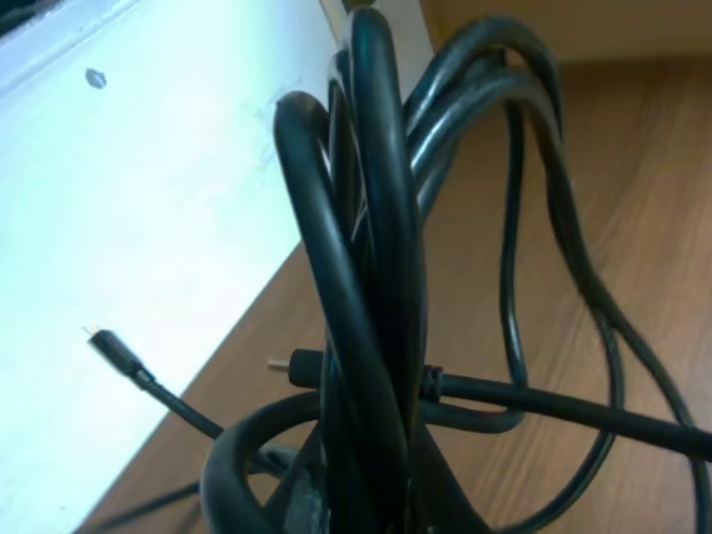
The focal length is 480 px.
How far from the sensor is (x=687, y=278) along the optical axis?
0.46 m

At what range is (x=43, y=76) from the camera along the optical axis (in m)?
0.45

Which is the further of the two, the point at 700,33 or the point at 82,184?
the point at 700,33

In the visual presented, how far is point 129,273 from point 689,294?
58.5cm

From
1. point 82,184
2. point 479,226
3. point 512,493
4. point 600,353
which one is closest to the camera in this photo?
point 512,493

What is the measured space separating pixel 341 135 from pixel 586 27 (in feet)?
2.77

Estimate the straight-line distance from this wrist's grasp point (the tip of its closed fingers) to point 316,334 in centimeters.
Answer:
51.8

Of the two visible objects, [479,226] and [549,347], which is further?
[479,226]

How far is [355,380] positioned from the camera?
0.245 ft

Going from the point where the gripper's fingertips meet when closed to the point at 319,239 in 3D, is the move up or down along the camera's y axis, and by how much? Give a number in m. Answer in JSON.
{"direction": "up", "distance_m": 0.038}

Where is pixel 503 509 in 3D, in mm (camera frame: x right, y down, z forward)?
(124, 203, 394)

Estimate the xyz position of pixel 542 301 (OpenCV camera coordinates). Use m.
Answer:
(0.202, 0.038, 0.513)

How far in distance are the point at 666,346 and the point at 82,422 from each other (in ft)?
1.97

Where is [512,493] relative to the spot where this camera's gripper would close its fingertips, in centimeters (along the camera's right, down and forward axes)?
(12.9, 15.8, 30.5)

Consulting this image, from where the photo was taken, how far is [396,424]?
0.08 m

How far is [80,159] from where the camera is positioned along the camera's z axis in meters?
0.49

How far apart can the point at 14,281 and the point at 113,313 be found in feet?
0.33

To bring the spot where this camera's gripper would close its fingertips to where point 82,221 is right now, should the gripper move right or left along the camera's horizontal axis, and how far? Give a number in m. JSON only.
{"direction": "left", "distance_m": 0.280}

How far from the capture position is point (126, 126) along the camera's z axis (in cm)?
51.7

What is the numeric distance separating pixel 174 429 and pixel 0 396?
18.5 cm

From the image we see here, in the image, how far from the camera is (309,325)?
62.2cm

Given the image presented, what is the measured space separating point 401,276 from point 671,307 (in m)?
0.48

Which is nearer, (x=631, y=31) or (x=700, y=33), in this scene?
(x=700, y=33)

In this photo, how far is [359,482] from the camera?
7.6 centimetres

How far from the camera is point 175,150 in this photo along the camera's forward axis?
22.20 inches

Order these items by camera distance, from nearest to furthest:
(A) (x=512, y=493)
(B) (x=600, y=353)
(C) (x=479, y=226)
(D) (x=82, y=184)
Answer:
1. (A) (x=512, y=493)
2. (B) (x=600, y=353)
3. (D) (x=82, y=184)
4. (C) (x=479, y=226)

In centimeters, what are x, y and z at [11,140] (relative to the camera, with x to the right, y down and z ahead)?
(-30.7, -11.3, 44.2)
